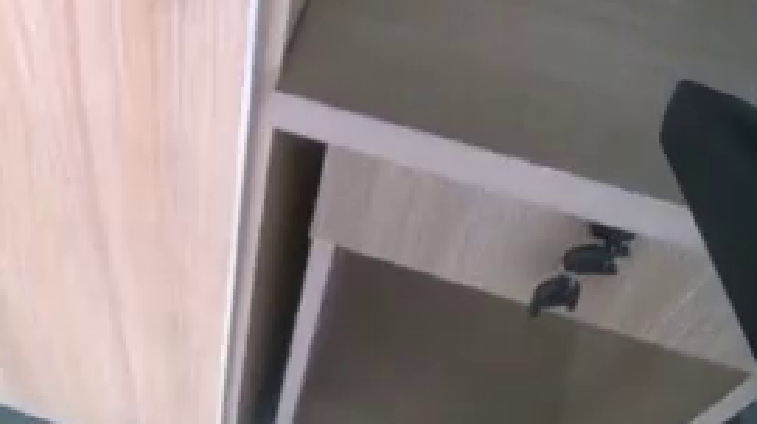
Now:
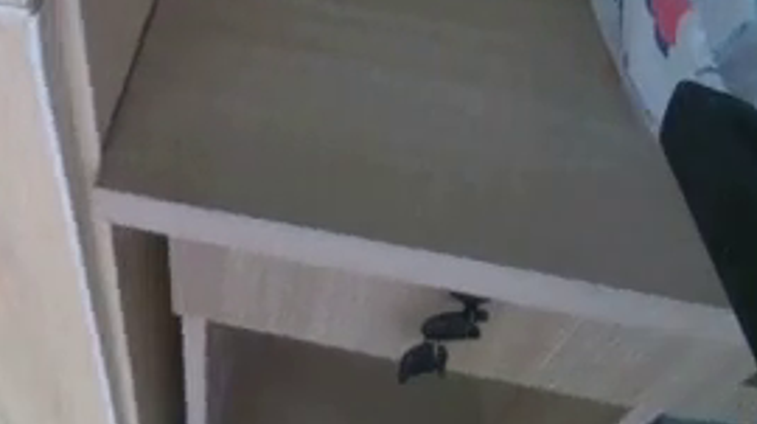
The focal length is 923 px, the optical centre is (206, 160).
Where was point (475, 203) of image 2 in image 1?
[630, 139]
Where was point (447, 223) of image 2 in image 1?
[602, 153]
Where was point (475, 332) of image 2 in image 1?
[612, 269]
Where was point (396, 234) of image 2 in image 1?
[554, 158]
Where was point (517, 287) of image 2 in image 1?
[663, 221]
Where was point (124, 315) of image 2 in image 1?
[263, 233]
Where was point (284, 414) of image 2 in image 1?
[369, 380]
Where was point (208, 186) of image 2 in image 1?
[380, 99]
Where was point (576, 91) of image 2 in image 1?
[731, 51]
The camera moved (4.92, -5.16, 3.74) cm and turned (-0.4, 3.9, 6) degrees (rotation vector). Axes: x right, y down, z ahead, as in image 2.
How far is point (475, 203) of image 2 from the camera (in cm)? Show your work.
Match in image 1: (630, 139)
Lens distortion: small
Corrected for the turn = (630, 139) rotated by (0.4, -3.9, -6) degrees = (552, 93)
Disparity in y = 93 − 203 = -110 px
Pixels from centre = 93 − 160 = -67 px
Depth = (focal length × move down − pixels from centre × move ahead) ÷ disparity = (923 × (-5.16) − (-67) × 3.74) ÷ (-110) = (-4762.68 − (-250.58)) ÷ (-110) = -4512.1 ÷ (-110) = 41.0 cm
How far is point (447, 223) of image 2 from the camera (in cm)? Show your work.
Match in image 1: (602, 153)
Lens distortion: small
Corrected for the turn = (602, 153) rotated by (0.4, -3.9, -6) degrees = (527, 110)
Disparity in y = 110 − 223 = -113 px
Pixels from centre = 110 − 160 = -50 px
Depth = (focal length × move down − pixels from centre × move ahead) ÷ disparity = (923 × (-5.16) − (-50) × 3.74) ÷ (-113) = (-4762.68 − (-187)) ÷ (-113) = -4575.68 ÷ (-113) = 40.5 cm
